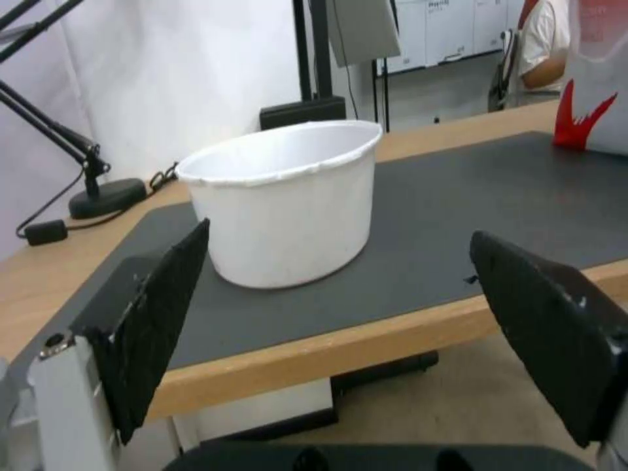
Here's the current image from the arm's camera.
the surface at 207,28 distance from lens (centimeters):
76.3
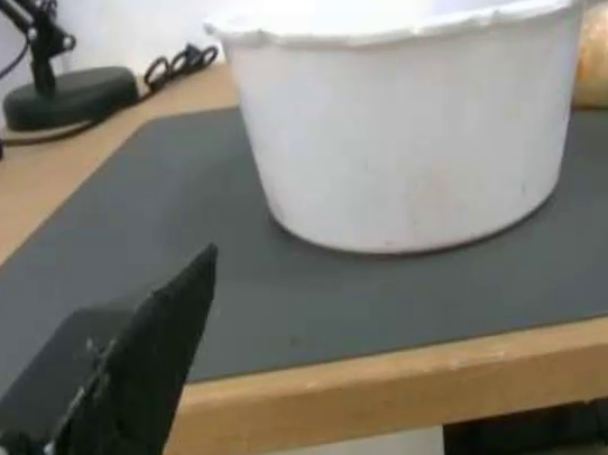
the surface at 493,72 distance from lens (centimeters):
24.2
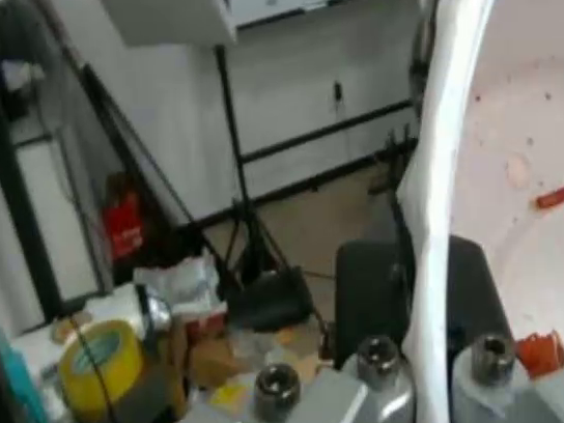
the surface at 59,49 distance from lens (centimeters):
239.1
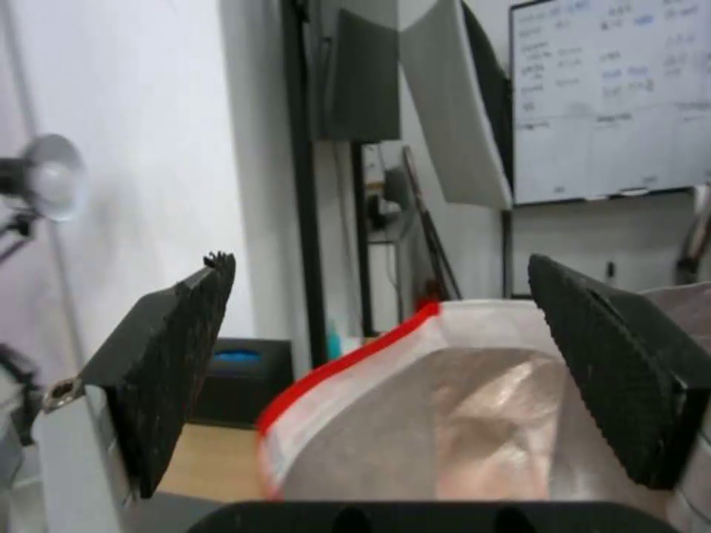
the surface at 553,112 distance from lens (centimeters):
235.9
